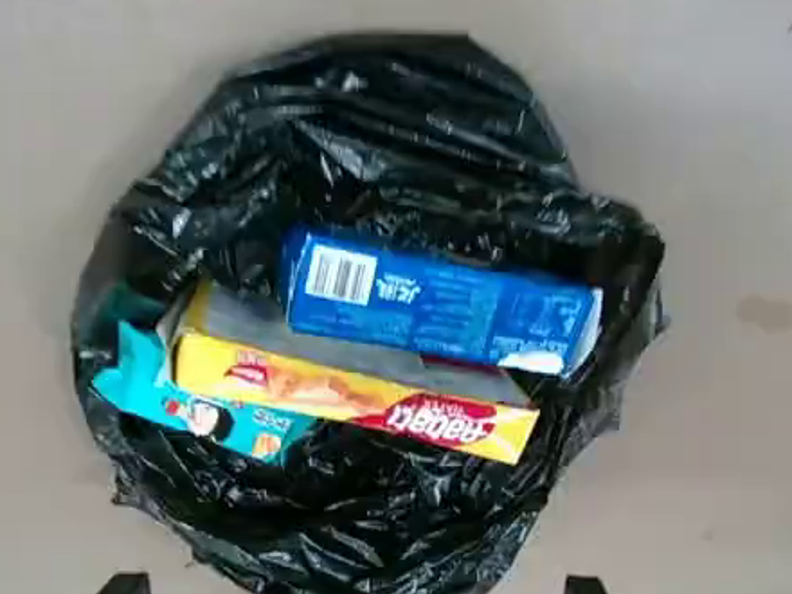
Between the black bag at (414, 143) and the blue pack at (350, 288), which one is actually smaller? The blue pack
Relative to the yellow-orange pack at (238, 351), is the black bag at (414, 143) on the left or the right in the image? Right
the spot where the yellow-orange pack at (238, 351) is: what camera-relative move (left/right, up/down, forward/back) gets the blue pack at (350, 288) there? Left: 0.054 m / down: 0.034 m / back: 0.026 m
Against the yellow-orange pack at (238, 351), is the black bag at (414, 143) down or up in the picture? Up
